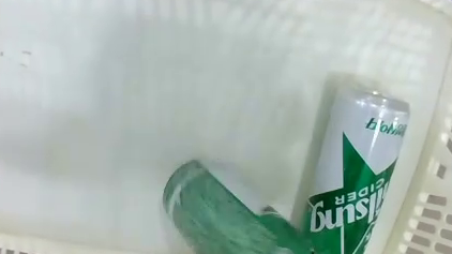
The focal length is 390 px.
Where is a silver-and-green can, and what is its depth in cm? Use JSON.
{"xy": [359, 178], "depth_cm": 23.4}
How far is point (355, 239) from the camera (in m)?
0.250
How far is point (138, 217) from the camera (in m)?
0.287
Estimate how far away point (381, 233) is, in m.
0.304
